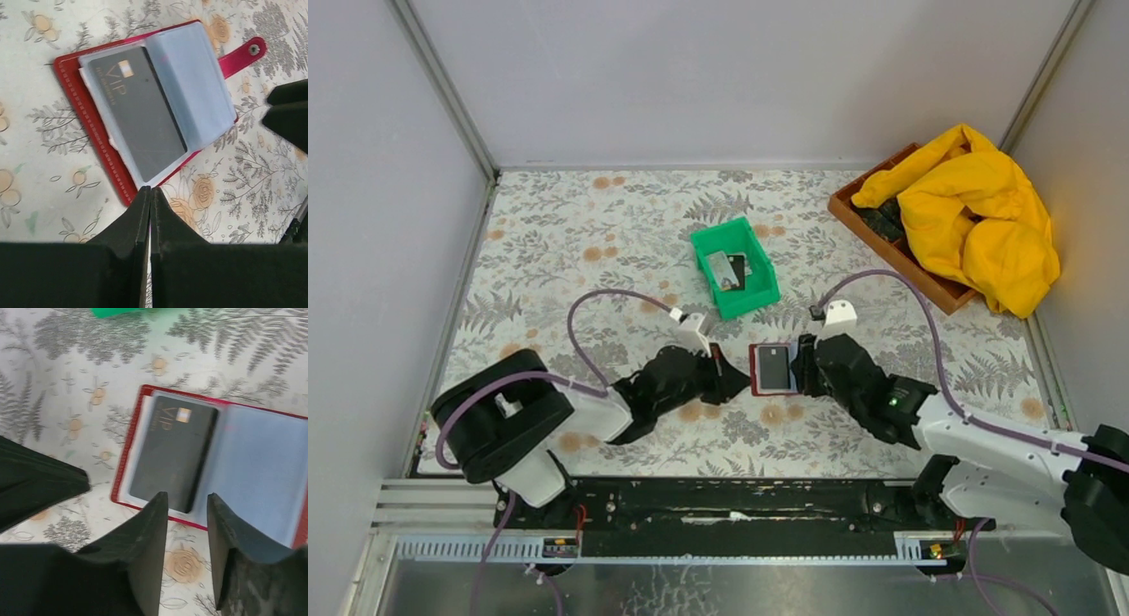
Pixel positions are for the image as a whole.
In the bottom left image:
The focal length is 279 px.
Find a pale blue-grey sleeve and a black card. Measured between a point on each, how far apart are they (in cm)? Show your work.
Pale blue-grey sleeve: at (264, 475), depth: about 20.5 cm
Black card: at (174, 452), depth: about 22.2 cm
Gap across the image: about 7.0 cm
Depth gap = 22.2 - 20.5 = 1.7 cm
Distance = sqrt(gap across the image^2 + depth gap^2) = sqrt(7.0^2 + 1.7^2) = 7.2 cm
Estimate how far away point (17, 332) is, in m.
0.277
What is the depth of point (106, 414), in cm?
24.8
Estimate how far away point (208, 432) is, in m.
0.218
